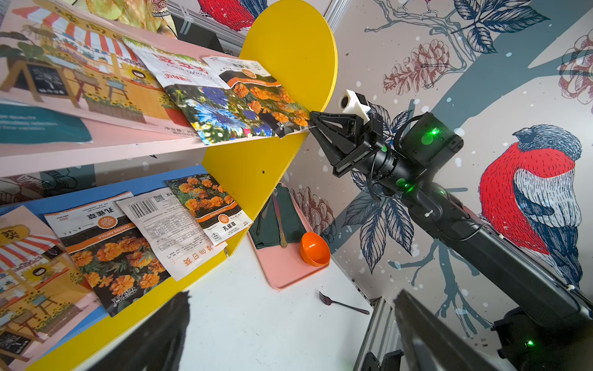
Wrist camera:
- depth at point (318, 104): 343 mm.
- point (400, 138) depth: 352 mm.
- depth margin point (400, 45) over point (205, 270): 94 mm.
